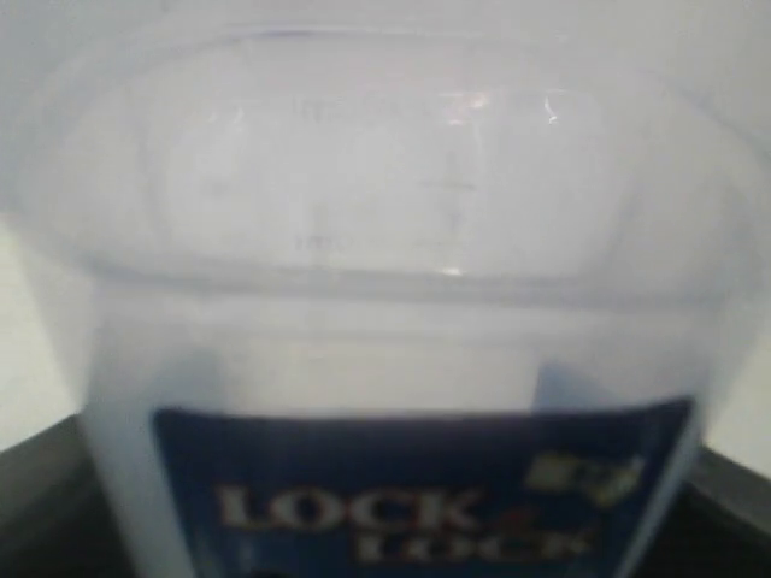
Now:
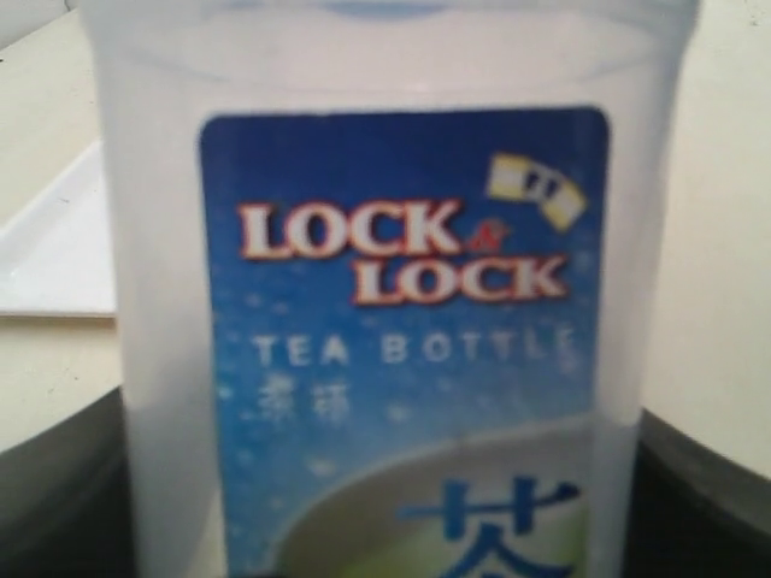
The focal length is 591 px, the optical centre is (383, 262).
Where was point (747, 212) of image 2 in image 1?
out of view
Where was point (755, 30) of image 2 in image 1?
out of view
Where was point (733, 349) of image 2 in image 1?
out of view
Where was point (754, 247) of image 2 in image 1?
out of view
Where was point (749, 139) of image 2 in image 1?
out of view
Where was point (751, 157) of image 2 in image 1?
out of view
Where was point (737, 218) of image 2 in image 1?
out of view
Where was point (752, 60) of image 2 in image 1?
out of view
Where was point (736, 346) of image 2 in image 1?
out of view
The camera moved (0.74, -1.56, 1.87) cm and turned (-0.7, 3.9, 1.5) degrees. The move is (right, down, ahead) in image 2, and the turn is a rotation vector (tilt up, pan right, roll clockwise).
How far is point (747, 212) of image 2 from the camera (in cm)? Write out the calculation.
Match in image 1: out of view, so can't triangulate
Depth: about 24.5 cm
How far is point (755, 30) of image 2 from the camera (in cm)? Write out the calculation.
Match in image 1: out of view, so can't triangulate
Depth: about 39.9 cm
